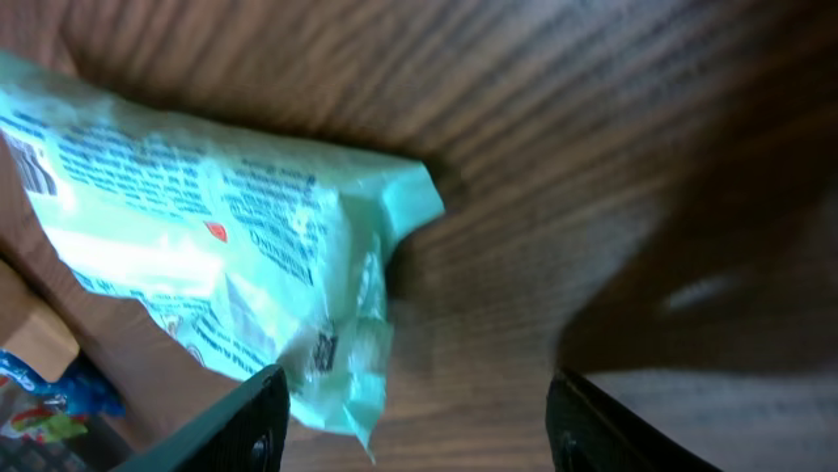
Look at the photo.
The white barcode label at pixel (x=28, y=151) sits 11 cm from the gripper's fingertips.
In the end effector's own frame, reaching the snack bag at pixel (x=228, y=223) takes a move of 4 cm left, 4 cm up and 1 cm forward.
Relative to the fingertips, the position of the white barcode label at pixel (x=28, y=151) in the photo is higher.
